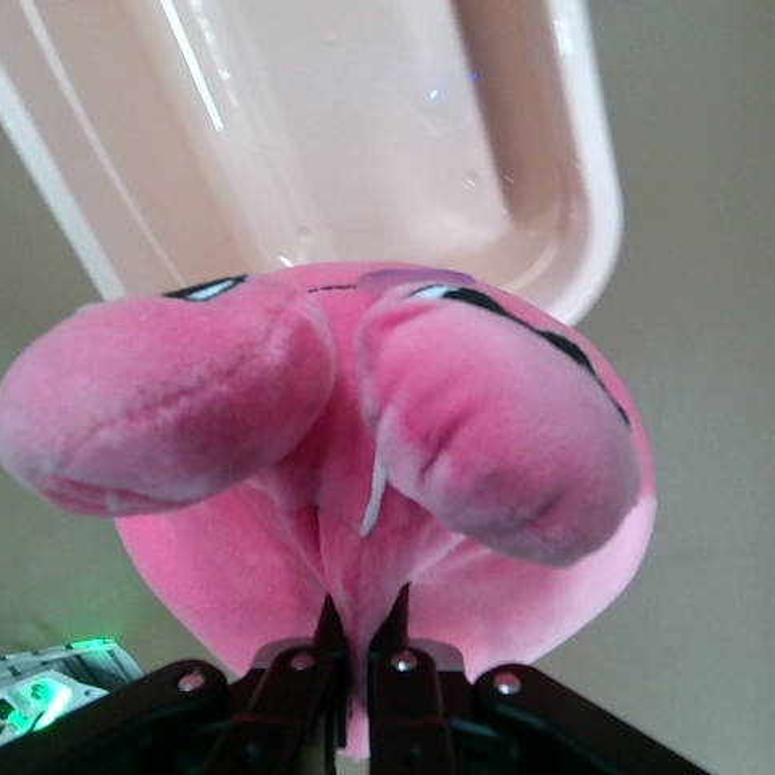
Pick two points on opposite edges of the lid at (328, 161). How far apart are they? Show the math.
Physical size: about 25.3 cm
Edges: (26, 161), (612, 161)
Size in the image = 612 - 26 = 586 px
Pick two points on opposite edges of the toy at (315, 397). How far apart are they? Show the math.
Physical size: about 8.5 cm
Edges: (303, 267), (336, 606)
Size in the image = sqrt((336 - 303)^2 + (606 - 267)^2) = 341 px
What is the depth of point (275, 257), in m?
0.415
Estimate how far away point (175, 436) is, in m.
0.101
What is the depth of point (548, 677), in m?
0.113
